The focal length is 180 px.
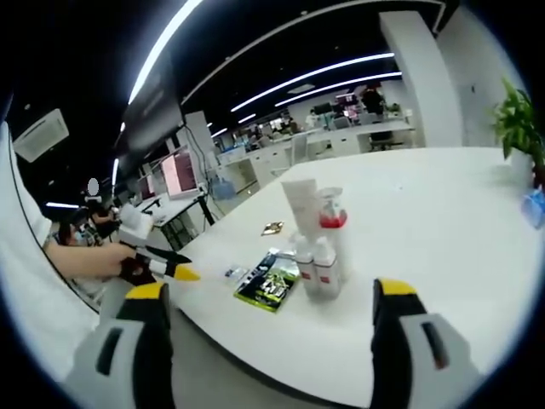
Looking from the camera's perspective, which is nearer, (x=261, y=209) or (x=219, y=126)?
(x=261, y=209)

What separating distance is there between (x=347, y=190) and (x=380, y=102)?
13.485 ft

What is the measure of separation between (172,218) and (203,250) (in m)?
0.205

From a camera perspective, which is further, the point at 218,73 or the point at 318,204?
the point at 218,73

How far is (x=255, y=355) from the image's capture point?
19.5 cm

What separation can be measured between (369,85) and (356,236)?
593.1 centimetres

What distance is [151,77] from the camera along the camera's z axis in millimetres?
511

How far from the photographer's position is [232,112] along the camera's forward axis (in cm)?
498.6

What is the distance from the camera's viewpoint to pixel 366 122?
3125 millimetres

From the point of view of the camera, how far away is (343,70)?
401.2 centimetres

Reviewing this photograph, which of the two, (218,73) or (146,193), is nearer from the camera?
(146,193)

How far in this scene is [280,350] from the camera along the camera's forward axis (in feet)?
0.642

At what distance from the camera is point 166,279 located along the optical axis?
45.8 cm

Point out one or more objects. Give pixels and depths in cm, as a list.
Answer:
- tube (300,203): 27.7 cm
- pump bottle (332,226): 24.4 cm

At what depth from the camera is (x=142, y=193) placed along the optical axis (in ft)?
4.813

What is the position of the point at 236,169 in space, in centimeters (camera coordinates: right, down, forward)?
(-78.6, -77.9, 394.6)

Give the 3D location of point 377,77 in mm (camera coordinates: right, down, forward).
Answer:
(3262, -3872, 3697)

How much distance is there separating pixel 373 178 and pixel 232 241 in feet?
1.914
